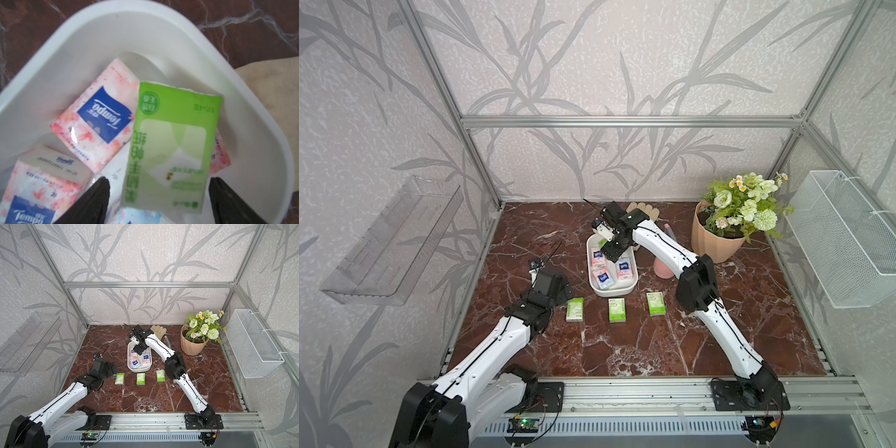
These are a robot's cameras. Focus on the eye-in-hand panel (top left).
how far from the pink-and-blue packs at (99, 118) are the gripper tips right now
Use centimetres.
6.2 cm

